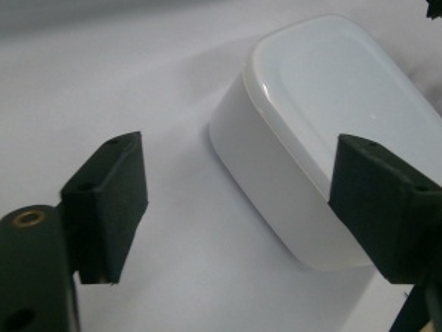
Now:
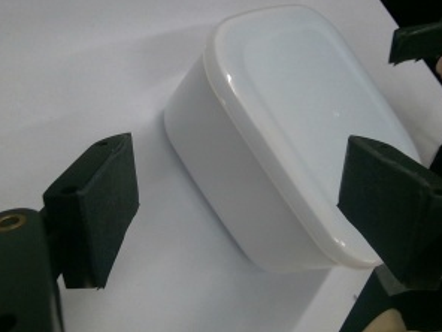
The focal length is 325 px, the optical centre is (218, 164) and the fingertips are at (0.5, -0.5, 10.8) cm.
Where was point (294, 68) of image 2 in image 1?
[328, 74]
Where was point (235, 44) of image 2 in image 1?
[271, 58]
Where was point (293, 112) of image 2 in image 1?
[328, 117]
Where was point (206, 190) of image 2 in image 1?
[251, 195]
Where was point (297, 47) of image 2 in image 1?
[331, 54]
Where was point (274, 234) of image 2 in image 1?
[318, 232]
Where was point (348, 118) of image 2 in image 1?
[385, 120]
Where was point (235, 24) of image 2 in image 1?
[271, 41]
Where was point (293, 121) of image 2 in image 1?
[329, 126]
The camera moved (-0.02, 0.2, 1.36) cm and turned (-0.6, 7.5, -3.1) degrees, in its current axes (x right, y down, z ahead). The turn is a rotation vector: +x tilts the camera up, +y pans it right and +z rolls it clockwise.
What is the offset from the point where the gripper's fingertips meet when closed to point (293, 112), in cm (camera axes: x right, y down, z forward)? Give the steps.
In image 1: (328, 117)
Lens distortion: small, but the point shifts too little to triangulate reliably
Depth by eye ≈ 14.1 cm
Right of the camera = (x - centre x) × depth / focal length = (293 - 218) × 14.1 / 325 = 3.3 cm
Down from the camera = (y - centre y) × depth / focal length = (112 - 164) × 14.1 / 325 = -2.3 cm
Offset = (right, down, depth) - fingertips = (3.3, -2.3, 14.1) - (0.5, -0.5, 10.8) = (2.8, -1.8, 3.3) cm
Between the fingers? no
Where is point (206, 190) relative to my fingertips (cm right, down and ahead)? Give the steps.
In image 1: (251, 195)
Lens distortion: small
Corrected for the turn = (251, 195) rotated by (0.6, -7.5, 3.1) degrees = (207, 192)
Disparity in y = 192 - 190 = 2 px, too small to triangulate
Depth by eye ≈ 17.0 cm
Right of the camera = (x - centre x) × depth / focal length = (206 - 218) × 17.0 / 325 = -0.6 cm
Down from the camera = (y - centre y) × depth / focal length = (190 - 164) × 17.0 / 325 = 1.4 cm
Offset = (right, down, depth) - fingertips = (-0.6, 1.4, 17.0) - (0.5, -0.5, 10.8) = (-1.1, 1.9, 6.2) cm
Between the fingers? no
